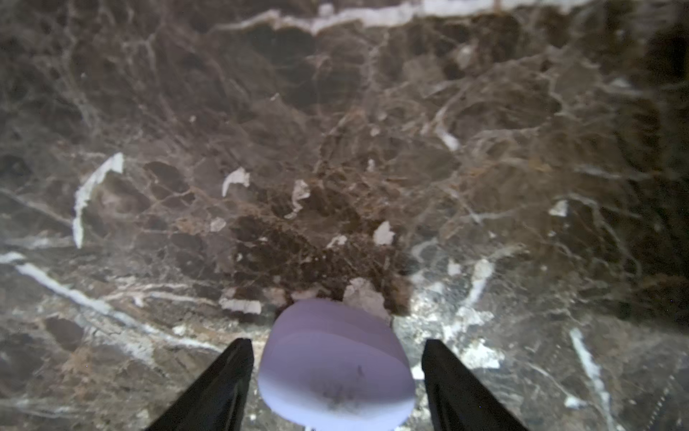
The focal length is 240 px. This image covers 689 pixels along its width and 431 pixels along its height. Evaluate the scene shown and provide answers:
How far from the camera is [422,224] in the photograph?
0.10m

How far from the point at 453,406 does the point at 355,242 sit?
0.06m

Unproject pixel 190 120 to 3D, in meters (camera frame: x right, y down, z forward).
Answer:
(-0.053, -0.032, 0.087)

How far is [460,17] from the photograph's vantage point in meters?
0.08

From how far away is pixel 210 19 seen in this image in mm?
79

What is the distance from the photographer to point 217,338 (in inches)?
4.33

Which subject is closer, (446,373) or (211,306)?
(446,373)

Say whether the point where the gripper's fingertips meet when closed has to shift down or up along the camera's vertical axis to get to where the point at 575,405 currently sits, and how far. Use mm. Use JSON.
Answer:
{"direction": "down", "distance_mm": 41}

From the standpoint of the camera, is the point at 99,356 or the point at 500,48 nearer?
the point at 500,48

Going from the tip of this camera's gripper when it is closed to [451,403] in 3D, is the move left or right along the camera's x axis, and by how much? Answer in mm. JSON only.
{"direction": "right", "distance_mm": 37}

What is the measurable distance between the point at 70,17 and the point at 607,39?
18.0 centimetres

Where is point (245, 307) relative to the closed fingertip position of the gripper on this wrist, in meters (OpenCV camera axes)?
(-0.040, -0.012, 0.011)

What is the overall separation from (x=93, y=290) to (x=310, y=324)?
0.318ft

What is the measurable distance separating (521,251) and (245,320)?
4.81 inches

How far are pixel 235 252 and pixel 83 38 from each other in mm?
84

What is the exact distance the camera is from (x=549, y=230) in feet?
0.33

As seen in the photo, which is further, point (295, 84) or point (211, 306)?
point (211, 306)

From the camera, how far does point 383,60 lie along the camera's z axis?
0.08 m

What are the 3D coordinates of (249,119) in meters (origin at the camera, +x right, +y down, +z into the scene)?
(-0.031, -0.032, 0.087)

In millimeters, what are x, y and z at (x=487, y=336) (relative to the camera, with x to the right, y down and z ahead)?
(70, 53, 112)

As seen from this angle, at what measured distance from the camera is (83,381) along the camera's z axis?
0.12 meters

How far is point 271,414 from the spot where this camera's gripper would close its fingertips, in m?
0.06

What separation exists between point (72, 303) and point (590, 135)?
220 mm

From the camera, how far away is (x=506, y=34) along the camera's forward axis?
8.2 cm

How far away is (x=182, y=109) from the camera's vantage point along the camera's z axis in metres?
0.09
